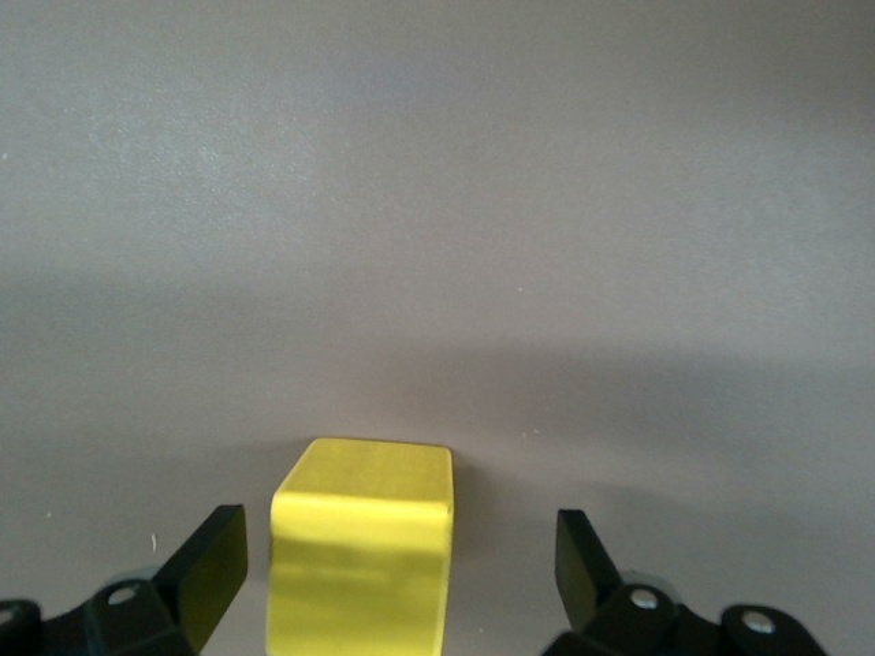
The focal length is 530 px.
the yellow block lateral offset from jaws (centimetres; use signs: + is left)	+1.0
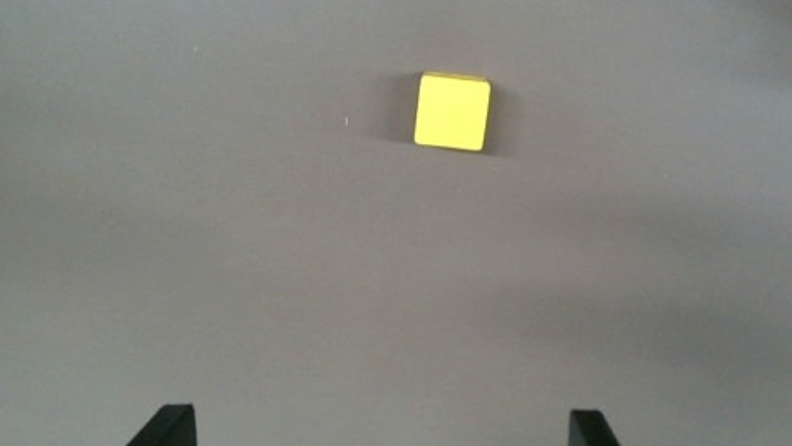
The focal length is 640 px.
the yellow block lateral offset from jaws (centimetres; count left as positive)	-3.0
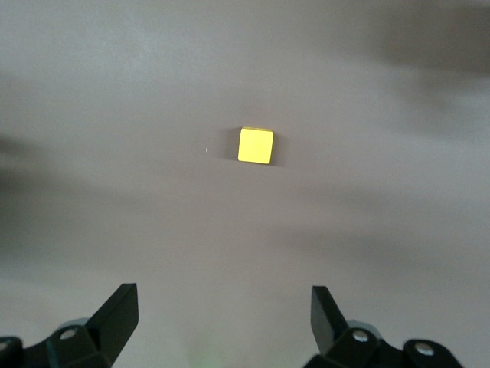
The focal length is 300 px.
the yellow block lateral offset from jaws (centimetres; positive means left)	-2.8
